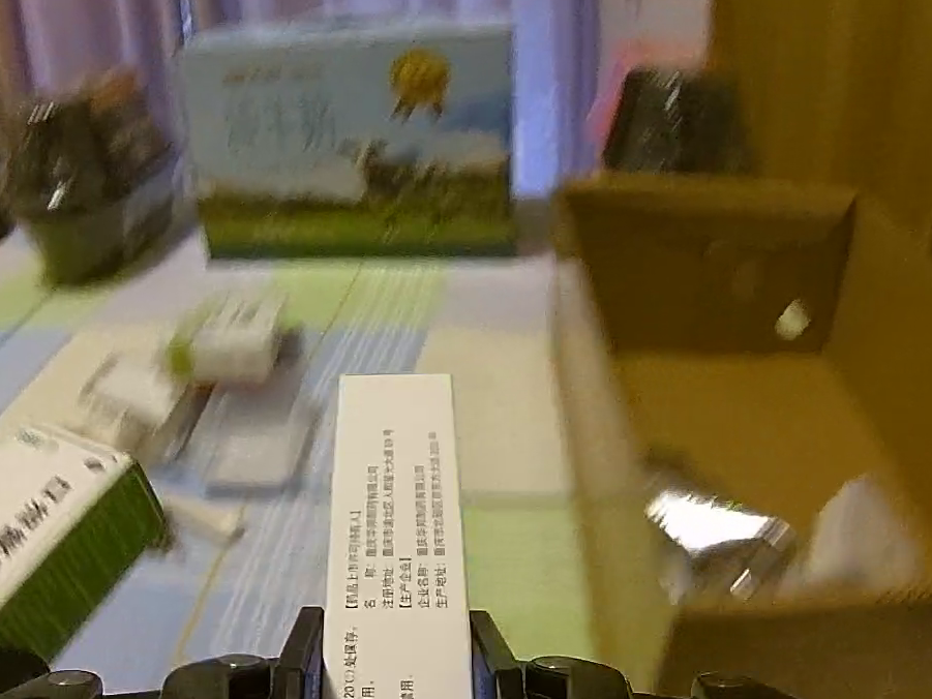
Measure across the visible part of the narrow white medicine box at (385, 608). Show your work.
Real size ≈ 2.4 cm
Opposite edges: (323, 609), (467, 607)
Size in pixels = sqrt((467 - 323)^2 + (609 - 607)^2) = 144 px
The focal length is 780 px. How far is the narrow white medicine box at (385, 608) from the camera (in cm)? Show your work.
Depth = focal length * real size / size in pixels = 780 * 2.4 / 144 = 13.0 cm
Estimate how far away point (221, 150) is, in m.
0.60
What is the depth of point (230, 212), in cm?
64.0
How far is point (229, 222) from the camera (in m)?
0.65
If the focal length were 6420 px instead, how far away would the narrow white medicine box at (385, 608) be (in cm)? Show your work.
Depth = focal length * real size / size in pixels = 6420 * 2.4 / 144 = 107.0 cm
